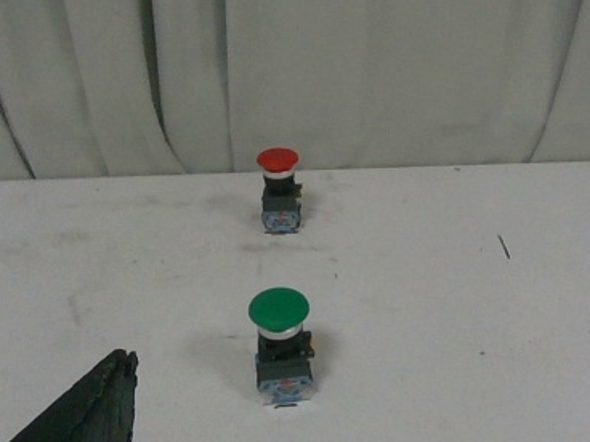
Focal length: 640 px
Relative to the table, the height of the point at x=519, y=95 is 8.8 centimetres.
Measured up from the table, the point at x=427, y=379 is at 0.0 centimetres.
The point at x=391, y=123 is 5.8 centimetres above the table.
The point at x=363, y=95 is 9.3 centimetres above the table.
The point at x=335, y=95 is 9.4 centimetres above the table.
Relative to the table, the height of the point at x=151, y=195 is 0.0 centimetres.
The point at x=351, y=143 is 3.4 centimetres above the table.
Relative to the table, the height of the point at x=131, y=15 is 18.6 centimetres.
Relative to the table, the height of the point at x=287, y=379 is 2.8 centimetres.
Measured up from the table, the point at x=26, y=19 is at 18.3 centimetres.
